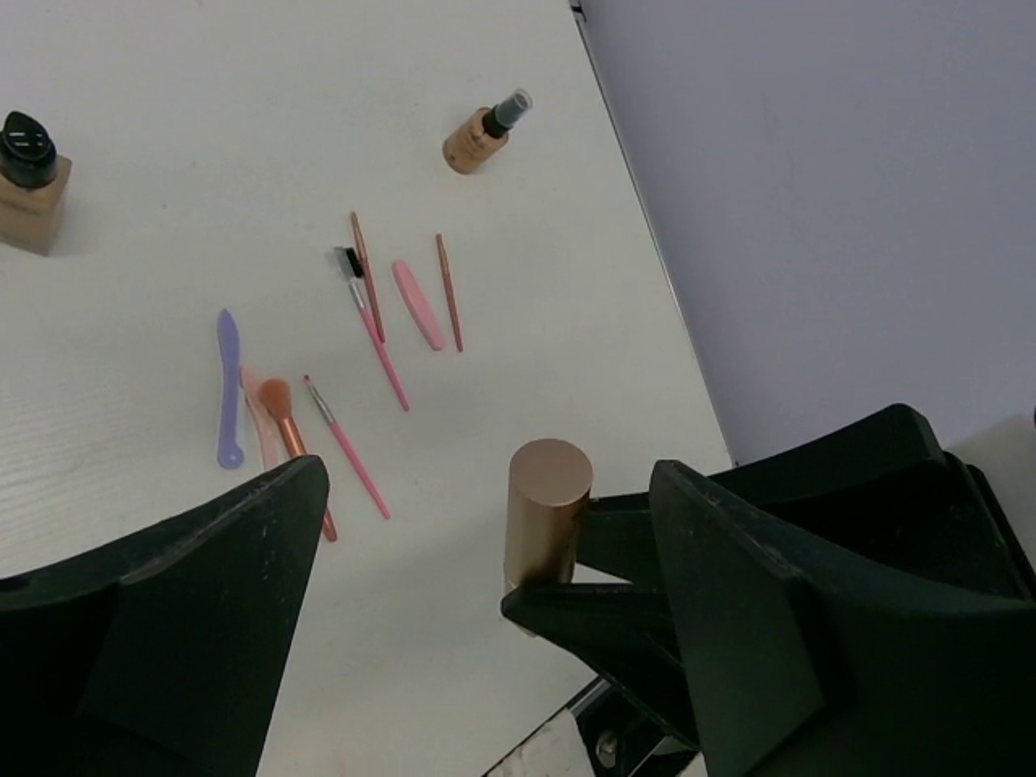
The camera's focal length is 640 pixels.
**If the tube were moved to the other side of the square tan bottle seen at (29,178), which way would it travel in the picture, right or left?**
left

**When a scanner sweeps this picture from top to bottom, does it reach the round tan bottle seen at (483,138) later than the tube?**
no

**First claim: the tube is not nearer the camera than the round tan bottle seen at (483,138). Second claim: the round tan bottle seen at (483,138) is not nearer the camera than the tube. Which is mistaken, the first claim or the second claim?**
the first claim

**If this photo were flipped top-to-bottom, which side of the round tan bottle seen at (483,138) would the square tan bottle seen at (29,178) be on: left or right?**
left

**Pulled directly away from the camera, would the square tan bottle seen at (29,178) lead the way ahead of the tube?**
yes

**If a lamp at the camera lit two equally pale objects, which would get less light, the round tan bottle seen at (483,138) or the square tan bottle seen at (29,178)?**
the round tan bottle

